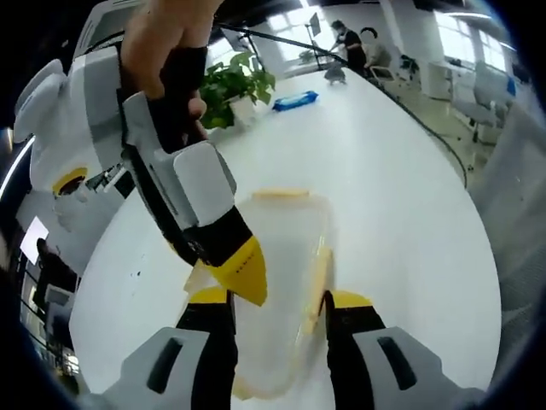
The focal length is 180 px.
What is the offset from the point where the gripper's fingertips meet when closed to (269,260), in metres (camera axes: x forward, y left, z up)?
(0.091, 0.009, -0.017)

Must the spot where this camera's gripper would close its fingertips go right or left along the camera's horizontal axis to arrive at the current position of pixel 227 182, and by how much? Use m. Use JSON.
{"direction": "left", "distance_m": 0.019}

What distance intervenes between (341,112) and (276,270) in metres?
0.461

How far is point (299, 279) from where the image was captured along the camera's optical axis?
0.185 m

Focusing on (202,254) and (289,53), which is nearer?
(202,254)

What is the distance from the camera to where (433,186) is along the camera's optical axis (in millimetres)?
192

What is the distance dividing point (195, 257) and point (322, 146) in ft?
1.028

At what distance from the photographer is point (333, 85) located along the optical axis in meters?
0.721

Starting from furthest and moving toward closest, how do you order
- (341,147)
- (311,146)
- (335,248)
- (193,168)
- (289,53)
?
(289,53) > (311,146) > (341,147) > (335,248) > (193,168)

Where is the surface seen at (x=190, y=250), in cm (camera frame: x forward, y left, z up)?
(13.9, 7.5, -3.9)

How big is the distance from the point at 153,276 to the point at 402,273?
383 mm

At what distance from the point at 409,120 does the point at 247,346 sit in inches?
20.99

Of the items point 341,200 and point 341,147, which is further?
point 341,147

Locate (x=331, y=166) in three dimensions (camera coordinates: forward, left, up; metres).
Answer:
(0.297, -0.091, 0.065)

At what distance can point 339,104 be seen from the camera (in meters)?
0.500

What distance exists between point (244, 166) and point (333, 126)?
237mm

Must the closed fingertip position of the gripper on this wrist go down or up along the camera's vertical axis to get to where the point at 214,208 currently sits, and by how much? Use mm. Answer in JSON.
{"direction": "up", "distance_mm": 49}

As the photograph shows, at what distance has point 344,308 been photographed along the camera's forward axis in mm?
74

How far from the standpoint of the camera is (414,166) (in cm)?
23.0

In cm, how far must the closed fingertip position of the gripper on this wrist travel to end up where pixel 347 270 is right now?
9.2

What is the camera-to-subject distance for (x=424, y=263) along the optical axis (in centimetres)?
13.9

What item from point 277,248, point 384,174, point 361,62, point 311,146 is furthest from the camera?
point 361,62

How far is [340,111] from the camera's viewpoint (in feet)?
1.505

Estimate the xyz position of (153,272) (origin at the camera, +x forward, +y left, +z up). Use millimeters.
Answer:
(266, 235, -127)

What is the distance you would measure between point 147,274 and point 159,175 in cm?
32.8

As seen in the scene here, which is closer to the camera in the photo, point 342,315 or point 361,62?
point 342,315

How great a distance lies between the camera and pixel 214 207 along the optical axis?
71mm
